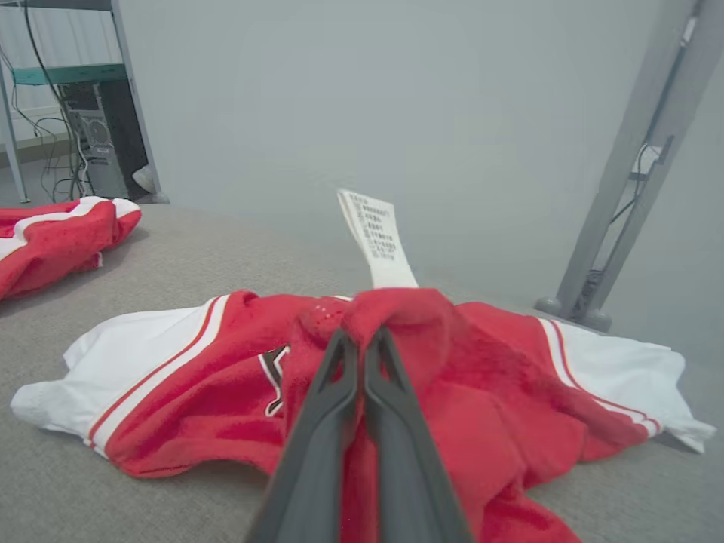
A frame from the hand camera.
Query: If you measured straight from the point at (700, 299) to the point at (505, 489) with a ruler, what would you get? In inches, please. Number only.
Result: 20.5
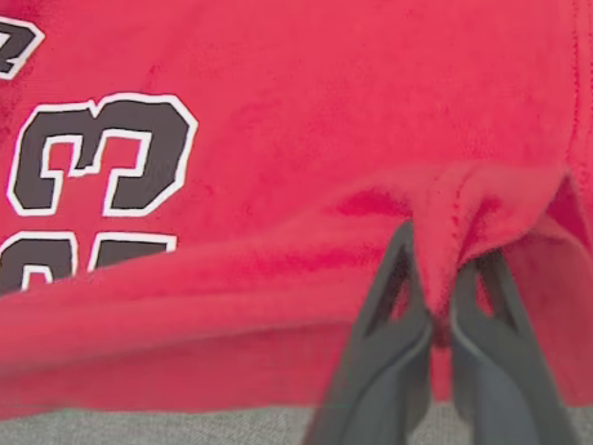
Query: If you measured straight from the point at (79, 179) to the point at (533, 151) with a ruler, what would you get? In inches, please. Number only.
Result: 6.0
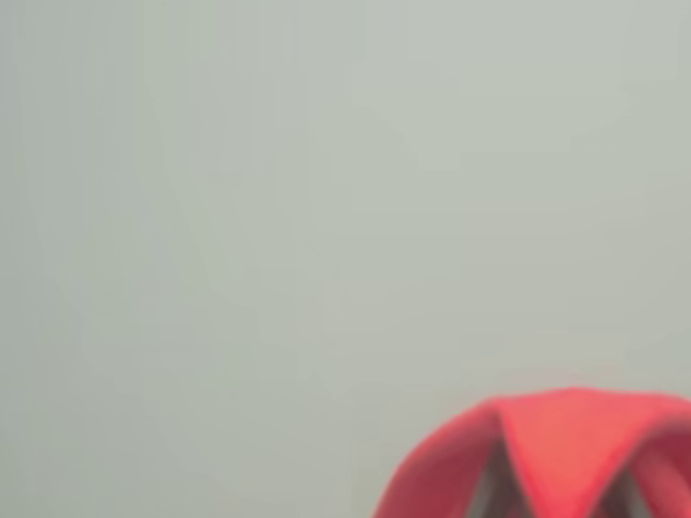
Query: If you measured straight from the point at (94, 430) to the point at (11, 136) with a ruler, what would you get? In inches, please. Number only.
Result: 8.9
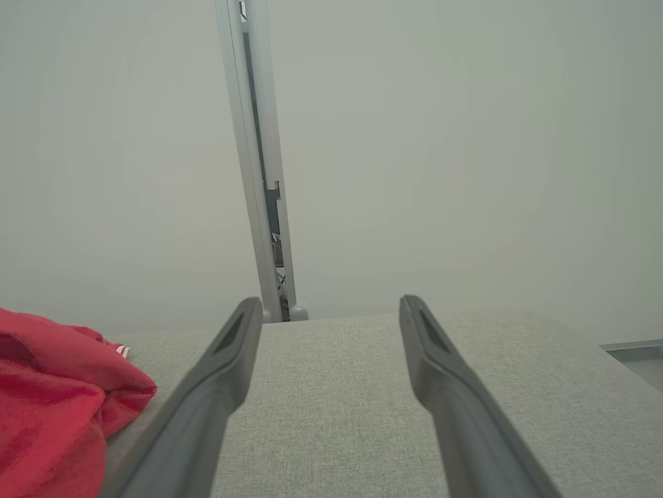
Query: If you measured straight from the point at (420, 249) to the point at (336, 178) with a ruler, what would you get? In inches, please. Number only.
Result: 8.5
